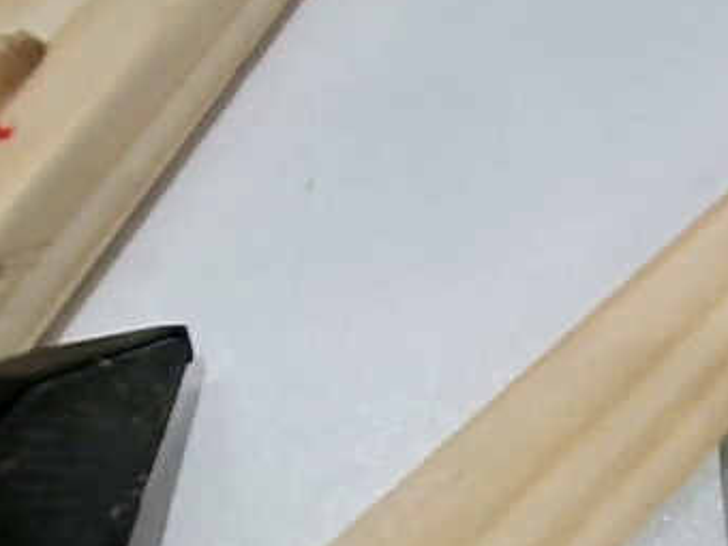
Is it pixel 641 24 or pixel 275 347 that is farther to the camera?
pixel 641 24

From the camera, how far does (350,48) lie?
0.14 m

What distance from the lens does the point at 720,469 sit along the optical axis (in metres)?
0.09

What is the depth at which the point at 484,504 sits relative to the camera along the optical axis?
0.09m

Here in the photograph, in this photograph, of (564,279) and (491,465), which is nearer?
(491,465)

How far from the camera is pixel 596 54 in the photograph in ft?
0.45

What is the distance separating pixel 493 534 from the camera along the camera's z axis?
0.273 ft

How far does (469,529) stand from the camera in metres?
0.08

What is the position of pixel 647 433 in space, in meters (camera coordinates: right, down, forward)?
(0.041, 0.023, 0.088)

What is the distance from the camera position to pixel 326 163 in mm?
129

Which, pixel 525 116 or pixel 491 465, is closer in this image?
pixel 491 465

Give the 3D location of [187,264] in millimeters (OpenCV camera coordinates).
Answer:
(-30, -1, 122)

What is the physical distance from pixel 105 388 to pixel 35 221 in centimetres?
3.9

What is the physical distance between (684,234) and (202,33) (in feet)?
0.31

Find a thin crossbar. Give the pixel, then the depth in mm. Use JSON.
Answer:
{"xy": [540, 476], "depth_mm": 86}

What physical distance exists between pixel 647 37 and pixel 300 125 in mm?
78

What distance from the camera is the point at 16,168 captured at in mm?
109

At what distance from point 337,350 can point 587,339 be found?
41 mm
